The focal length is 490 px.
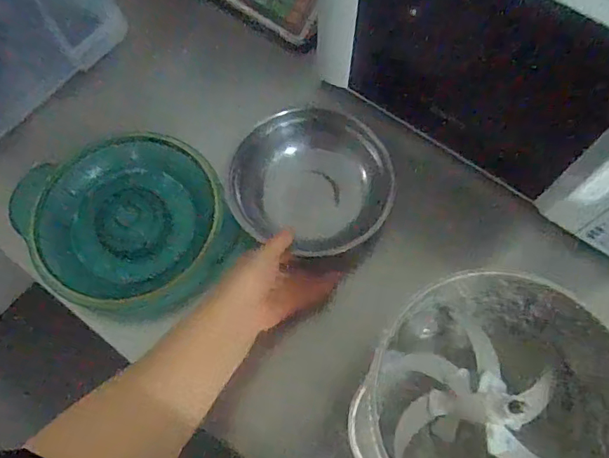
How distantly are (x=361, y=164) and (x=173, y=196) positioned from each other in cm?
21.3

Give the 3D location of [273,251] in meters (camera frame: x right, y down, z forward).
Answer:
(-0.028, 0.021, 0.449)

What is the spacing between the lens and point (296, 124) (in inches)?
20.81

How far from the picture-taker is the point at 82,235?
51.4 cm

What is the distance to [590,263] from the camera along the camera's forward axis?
1.718 ft

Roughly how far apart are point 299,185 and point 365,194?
0.247ft

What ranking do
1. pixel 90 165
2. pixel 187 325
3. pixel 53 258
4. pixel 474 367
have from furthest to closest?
pixel 90 165
pixel 53 258
pixel 474 367
pixel 187 325

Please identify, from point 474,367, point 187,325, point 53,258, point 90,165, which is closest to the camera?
point 187,325

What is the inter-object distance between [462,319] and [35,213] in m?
0.448

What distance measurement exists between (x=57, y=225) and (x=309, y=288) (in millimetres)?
273

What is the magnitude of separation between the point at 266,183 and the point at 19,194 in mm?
262

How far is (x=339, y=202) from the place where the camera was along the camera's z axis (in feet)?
1.816

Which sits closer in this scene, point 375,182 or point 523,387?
point 523,387

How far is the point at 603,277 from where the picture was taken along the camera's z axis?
1.740 ft

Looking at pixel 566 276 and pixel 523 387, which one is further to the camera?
pixel 566 276

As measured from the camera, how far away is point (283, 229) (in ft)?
1.586

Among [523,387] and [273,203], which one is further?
[273,203]

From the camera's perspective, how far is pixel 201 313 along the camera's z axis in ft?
1.299

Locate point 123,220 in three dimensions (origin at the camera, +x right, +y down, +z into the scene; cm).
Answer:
(-19.7, -1.0, 53.0)

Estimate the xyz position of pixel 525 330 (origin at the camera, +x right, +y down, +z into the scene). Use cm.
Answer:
(19.6, 9.0, 43.2)

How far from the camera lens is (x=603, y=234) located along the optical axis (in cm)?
47.6

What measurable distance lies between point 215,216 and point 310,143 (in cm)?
13.0

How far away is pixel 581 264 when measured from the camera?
1.739 ft
